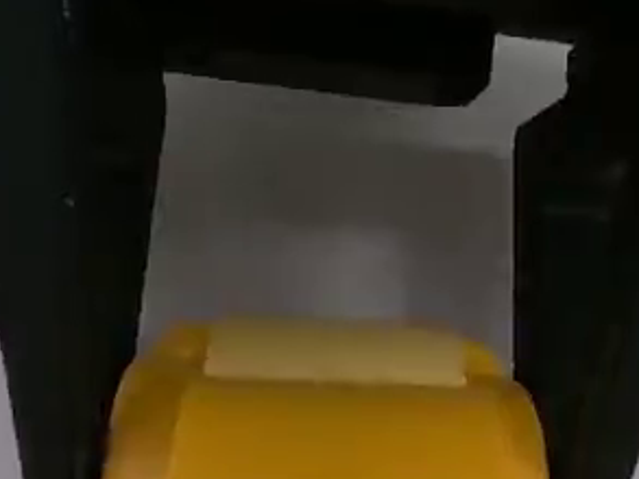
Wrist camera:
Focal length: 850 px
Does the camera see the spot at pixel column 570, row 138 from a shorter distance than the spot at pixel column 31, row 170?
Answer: No
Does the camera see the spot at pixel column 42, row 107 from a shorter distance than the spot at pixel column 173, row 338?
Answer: Yes
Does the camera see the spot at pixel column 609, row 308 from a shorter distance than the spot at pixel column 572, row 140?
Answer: Yes
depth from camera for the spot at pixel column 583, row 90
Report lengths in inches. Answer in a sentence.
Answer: I'd estimate 4.5 in.
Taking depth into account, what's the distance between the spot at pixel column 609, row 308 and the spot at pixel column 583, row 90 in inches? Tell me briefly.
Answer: Approximately 1.4 in.
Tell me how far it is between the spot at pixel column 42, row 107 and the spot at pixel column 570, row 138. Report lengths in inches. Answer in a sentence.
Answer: That's roughly 2.7 in.
